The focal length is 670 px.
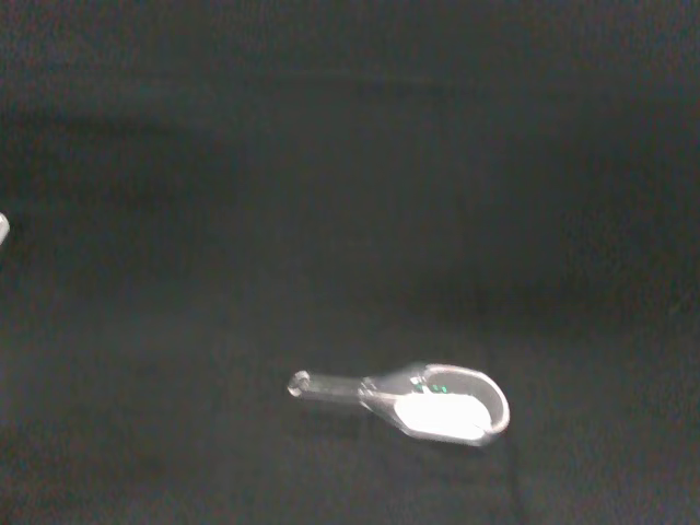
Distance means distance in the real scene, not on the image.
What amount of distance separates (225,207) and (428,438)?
198mm

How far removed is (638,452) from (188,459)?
21.7 centimetres

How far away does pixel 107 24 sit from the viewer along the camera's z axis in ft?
1.878

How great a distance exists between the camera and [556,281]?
0.409 m

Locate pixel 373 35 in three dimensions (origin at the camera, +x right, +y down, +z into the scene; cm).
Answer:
(1.8, -20.3, 59.7)

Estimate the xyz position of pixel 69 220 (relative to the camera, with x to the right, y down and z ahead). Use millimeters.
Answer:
(-172, -26, 407)

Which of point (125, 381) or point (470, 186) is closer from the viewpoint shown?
point (125, 381)

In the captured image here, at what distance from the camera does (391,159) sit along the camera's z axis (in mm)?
481

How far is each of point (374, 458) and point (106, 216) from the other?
0.224m

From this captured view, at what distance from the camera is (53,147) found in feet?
1.491

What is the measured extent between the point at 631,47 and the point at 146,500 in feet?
1.802

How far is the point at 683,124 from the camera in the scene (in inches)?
21.57

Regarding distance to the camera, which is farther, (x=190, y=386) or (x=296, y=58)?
(x=296, y=58)

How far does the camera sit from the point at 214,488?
0.299 meters

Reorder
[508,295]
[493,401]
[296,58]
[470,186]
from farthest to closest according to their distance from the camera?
[296,58] > [470,186] > [508,295] > [493,401]

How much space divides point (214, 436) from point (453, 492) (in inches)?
4.48

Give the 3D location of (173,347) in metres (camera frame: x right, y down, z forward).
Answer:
(-0.094, 0.044, 0.350)

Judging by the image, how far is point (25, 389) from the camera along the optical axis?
0.325 meters

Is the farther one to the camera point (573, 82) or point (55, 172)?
point (573, 82)

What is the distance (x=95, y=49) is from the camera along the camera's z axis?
544 mm

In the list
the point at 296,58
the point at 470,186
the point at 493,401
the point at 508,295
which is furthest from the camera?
the point at 296,58

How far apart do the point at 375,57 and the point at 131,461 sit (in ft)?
1.313

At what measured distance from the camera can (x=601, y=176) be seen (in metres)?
0.488
